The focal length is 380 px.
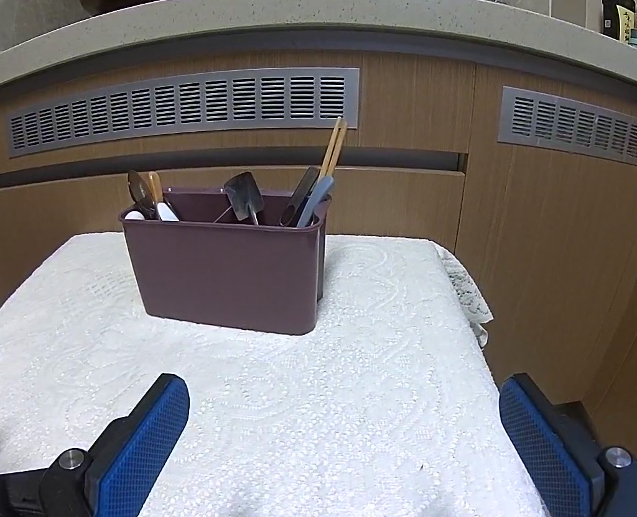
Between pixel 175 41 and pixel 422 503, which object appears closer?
pixel 422 503

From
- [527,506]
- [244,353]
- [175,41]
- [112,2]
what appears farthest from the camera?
[112,2]

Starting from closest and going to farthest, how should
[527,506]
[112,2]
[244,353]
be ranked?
[527,506] < [244,353] < [112,2]

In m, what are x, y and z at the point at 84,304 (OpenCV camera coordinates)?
(-0.262, 0.050, 0.369)

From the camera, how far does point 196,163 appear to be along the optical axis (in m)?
0.506

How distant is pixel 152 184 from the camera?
36.3cm

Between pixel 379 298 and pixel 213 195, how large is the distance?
0.647ft

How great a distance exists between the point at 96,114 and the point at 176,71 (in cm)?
14.3

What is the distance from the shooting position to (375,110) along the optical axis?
1.496 ft

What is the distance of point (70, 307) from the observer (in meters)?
0.362

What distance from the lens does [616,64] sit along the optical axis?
1.190 feet

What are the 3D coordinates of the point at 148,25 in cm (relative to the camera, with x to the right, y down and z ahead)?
(-22.0, -29.5, 38.7)

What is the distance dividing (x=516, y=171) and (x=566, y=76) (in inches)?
6.47

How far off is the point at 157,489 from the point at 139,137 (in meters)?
0.448

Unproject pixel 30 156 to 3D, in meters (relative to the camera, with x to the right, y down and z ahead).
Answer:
(-0.484, -0.171, 0.489)

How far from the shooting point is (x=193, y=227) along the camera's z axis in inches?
11.73

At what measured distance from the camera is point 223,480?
0.206m

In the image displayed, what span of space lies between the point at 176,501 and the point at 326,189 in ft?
0.900

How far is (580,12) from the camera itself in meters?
0.646

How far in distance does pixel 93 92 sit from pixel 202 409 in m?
0.465

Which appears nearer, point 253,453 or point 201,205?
point 253,453

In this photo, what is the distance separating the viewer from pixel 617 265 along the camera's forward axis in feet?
1.746

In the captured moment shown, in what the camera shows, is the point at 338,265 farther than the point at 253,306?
Yes
